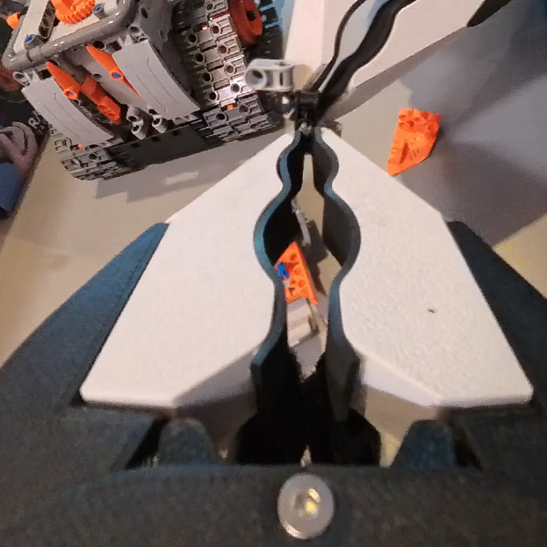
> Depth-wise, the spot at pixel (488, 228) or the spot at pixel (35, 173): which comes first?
The spot at pixel (488, 228) is nearer.
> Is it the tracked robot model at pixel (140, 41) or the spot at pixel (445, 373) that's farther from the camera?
The tracked robot model at pixel (140, 41) is the more distant one.
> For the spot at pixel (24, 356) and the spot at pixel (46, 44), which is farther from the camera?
The more distant is the spot at pixel (46, 44).
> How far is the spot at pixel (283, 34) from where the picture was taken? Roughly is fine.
The depth is 13 inches.
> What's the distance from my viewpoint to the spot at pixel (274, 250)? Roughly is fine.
4 inches from the camera.
